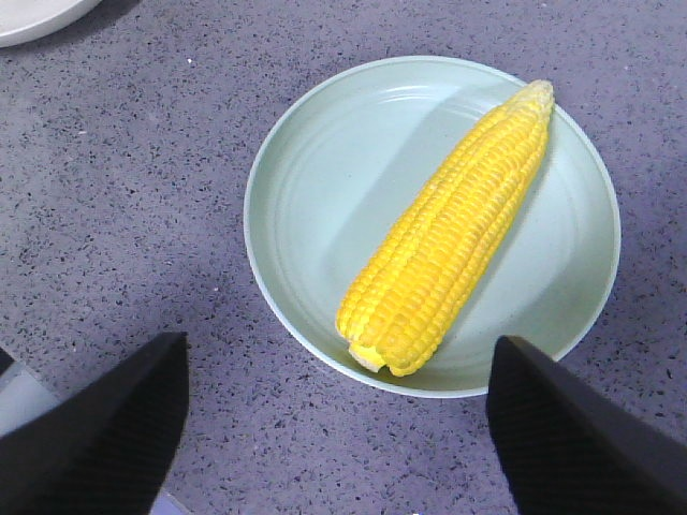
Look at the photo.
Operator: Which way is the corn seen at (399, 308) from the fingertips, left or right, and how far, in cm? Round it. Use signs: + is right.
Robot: +3
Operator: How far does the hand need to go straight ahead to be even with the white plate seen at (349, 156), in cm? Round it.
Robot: 21
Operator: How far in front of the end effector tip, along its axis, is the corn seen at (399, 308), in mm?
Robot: 112
